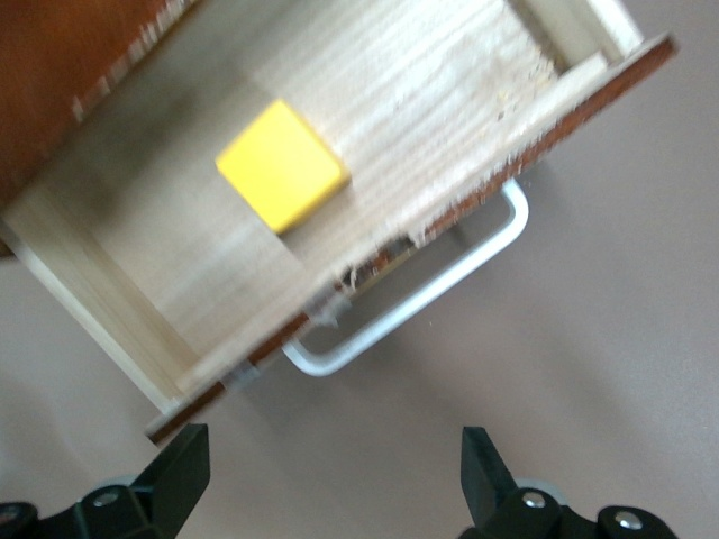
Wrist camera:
Input: Now find how far the spot at [644, 164] is from the white bar handle at [427, 297].
Output: It comes to 24.8 cm.
Input: Need the closer of the drawer at [147, 282] and the spot at [552, 410] to the camera.
Output: Looks like the drawer at [147, 282].
Input: Which has the larger depth value, the spot at [123, 393] or the white bar handle at [427, 297]?
Output: The farther one is the spot at [123, 393].
